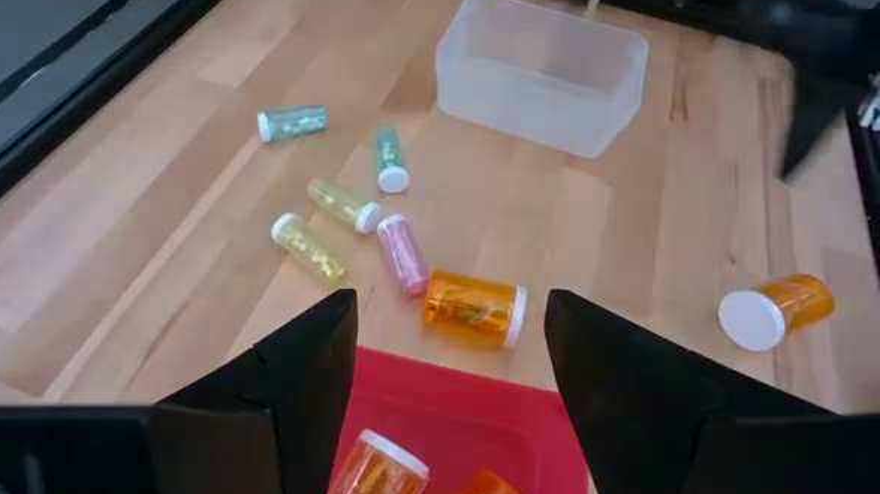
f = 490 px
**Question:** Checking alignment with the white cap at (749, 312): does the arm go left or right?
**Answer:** Right.

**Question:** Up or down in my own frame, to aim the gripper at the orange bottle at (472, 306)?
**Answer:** Down.

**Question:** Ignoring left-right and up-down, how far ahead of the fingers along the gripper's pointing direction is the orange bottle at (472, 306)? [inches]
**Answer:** 7.9 in.

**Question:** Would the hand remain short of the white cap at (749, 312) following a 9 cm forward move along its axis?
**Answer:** Yes.

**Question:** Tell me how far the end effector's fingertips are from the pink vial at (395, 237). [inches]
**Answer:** 10.5 in.

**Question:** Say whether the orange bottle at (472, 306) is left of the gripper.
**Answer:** No.

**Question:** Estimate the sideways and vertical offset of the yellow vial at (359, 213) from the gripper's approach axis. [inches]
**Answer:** Left 1.9 in, down 2.3 in.

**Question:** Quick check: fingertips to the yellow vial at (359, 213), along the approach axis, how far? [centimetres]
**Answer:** 27.2 cm.

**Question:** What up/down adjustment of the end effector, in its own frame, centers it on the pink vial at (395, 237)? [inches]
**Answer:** Down 2.9 in.

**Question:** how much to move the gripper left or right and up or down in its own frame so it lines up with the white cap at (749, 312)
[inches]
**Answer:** Right 9.5 in, down 4.6 in.

